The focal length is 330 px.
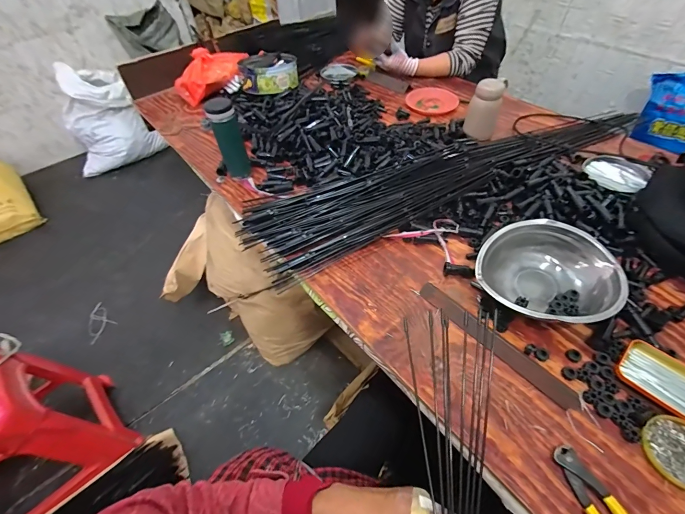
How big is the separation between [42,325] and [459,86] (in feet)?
6.78

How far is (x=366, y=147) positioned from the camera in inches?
32.86

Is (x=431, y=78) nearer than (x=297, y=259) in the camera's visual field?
No

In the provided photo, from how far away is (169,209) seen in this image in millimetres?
1945

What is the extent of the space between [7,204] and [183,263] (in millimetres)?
1572

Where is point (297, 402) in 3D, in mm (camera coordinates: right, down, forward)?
(-171, 554, 1243)

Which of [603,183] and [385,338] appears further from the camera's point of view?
[603,183]

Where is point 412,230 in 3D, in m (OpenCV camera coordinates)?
(0.146, -0.056, 0.680)

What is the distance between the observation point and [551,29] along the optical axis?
64.92 inches

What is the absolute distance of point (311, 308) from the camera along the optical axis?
1134 millimetres

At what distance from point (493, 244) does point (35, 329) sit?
76.32 inches

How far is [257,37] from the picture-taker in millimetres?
1345

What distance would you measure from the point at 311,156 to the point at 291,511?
746 millimetres

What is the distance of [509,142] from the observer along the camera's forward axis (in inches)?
35.11

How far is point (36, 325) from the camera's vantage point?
4.917ft

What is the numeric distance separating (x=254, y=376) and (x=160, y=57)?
4.192 ft

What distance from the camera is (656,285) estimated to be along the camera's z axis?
59.2cm

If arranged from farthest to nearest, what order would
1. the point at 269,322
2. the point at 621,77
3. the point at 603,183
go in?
the point at 621,77, the point at 269,322, the point at 603,183

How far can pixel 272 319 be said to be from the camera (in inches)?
46.15

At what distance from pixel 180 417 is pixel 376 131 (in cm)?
124.6

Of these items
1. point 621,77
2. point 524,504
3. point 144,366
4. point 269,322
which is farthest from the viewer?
point 621,77

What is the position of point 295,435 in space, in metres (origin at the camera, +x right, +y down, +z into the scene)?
(-0.170, 0.637, 1.160)
